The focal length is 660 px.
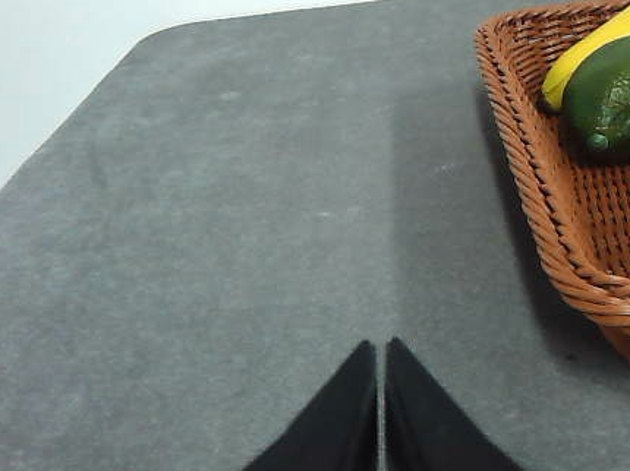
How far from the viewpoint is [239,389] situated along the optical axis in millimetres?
283

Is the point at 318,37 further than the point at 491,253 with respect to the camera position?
Yes

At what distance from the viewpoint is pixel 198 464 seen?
257 mm

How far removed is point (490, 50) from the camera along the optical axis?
37.6cm

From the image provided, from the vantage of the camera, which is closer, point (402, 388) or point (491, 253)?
point (402, 388)

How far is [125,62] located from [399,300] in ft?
1.561

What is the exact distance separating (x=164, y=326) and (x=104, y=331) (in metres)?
0.029

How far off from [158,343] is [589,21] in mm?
327

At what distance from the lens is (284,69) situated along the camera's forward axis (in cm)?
57.4

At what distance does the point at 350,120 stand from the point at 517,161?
206mm

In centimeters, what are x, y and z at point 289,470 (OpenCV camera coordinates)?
(-0.3, 2.8, 8.2)

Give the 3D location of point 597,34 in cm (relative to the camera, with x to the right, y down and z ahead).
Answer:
(16.8, -12.1, 38.0)

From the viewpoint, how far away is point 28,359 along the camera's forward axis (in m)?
0.323

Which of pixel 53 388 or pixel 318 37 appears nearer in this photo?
pixel 53 388

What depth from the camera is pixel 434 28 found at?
0.601m

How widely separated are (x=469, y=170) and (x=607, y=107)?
0.091m

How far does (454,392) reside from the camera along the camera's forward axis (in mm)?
259

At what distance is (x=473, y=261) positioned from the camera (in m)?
0.319

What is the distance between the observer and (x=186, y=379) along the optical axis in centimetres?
29.3

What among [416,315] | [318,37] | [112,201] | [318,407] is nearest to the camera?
[318,407]

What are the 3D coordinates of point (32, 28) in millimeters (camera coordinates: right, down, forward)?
(-302, -225, 744)

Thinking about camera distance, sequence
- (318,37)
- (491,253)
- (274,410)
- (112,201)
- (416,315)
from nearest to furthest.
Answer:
(274,410), (416,315), (491,253), (112,201), (318,37)

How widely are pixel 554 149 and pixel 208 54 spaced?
0.397 metres
